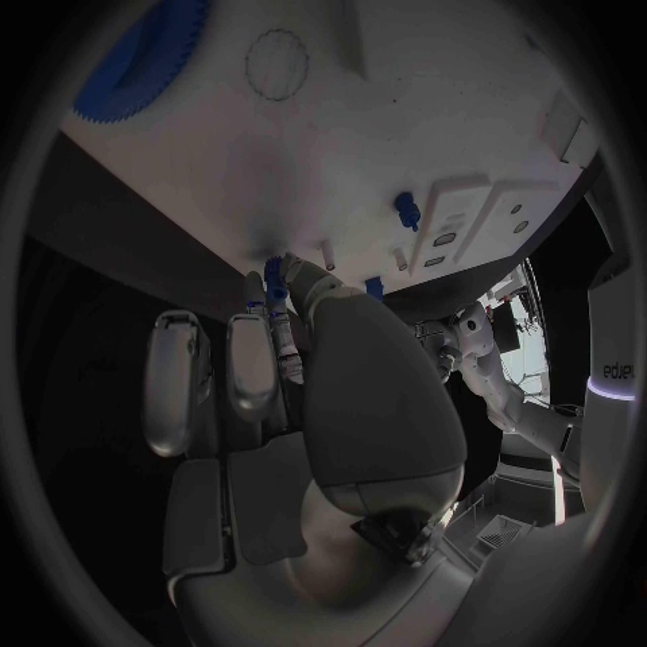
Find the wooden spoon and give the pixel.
not found
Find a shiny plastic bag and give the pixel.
no shiny plastic bag in this image
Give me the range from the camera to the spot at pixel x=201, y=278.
145 millimeters
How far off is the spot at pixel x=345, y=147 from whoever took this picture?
74 millimeters
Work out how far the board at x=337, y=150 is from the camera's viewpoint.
75 millimeters
